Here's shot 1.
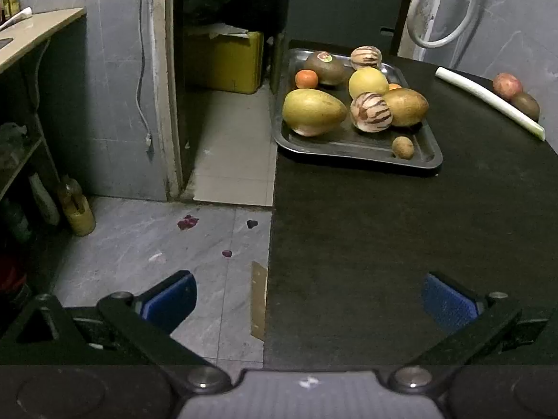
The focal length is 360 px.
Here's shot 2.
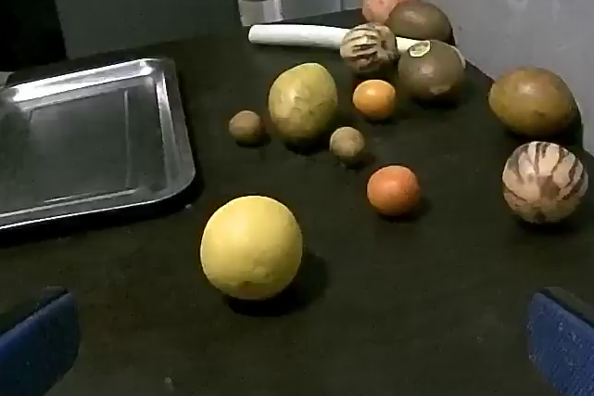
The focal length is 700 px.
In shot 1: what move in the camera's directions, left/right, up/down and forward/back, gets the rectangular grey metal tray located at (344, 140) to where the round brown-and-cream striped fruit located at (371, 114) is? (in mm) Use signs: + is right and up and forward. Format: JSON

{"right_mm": 33, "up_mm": 31, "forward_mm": -11}

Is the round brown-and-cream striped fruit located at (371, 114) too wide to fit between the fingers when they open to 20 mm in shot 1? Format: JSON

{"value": true}

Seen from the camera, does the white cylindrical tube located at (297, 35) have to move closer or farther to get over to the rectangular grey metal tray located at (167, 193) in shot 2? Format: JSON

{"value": "closer"}

